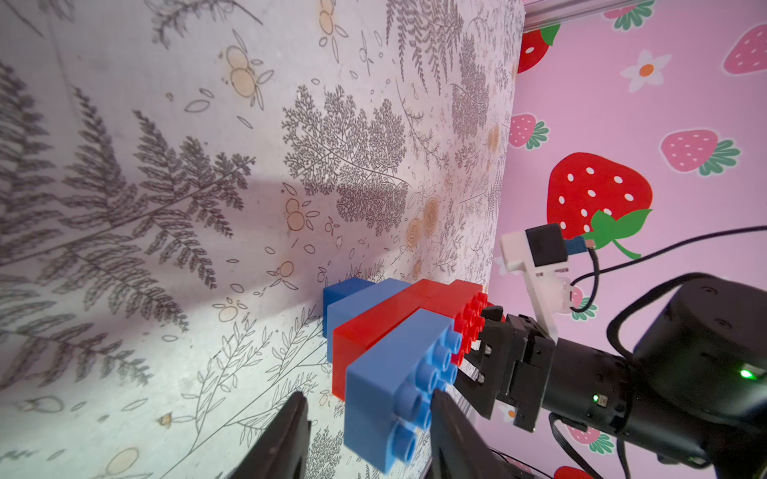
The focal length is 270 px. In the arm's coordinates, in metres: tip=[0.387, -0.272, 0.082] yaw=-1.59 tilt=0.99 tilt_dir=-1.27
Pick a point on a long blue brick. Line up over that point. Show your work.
Long blue brick: pixel (336, 291)
Going straight down, the gripper lands at: (373, 400)
Gap right in the image ≈ 0.047 m (as if seen from straight overhead; perspective puts the point's pixel left of the landing spot)
Gap up in the image ≈ 0.012 m
Image right, in the arm's axes = (cos(yaw), sin(yaw)) = (cos(-1.59), sin(-1.59)) = (-0.019, -1.000)
Image up, in the arm's axes = (-sin(yaw), cos(yaw)) = (1.000, -0.019)
Move = gap right · image right + gap up · image up = 0.047 · (-0.019, -1.000) + 0.012 · (1.000, -0.019) = (0.011, -0.047) m
Goal = tip + move = (0.387, -0.272) + (0.011, -0.047) = (0.398, -0.319) m
Length of the move = √(0.011² + (-0.047)²) = 0.048 m
Lined up already (within 0.02 m)? 0.048 ≥ 0.02, so no
